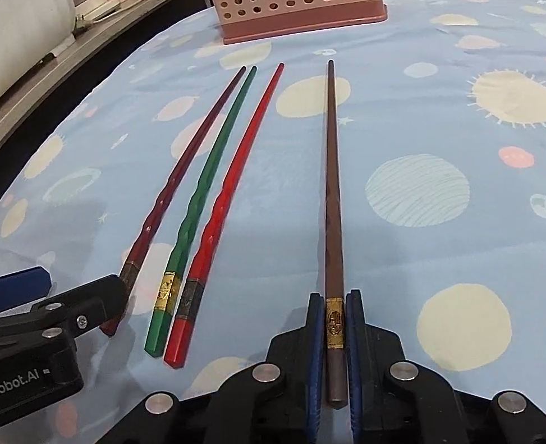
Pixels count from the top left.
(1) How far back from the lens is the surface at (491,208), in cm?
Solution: 13.1 cm.
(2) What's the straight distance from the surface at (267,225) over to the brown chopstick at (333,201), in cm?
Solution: 3.3 cm.
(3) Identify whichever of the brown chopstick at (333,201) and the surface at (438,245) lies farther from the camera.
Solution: The brown chopstick at (333,201).
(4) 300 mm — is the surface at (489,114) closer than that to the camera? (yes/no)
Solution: Yes.
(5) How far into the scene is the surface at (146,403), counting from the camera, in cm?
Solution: 6.8 cm.
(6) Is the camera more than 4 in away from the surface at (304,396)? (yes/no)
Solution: No.
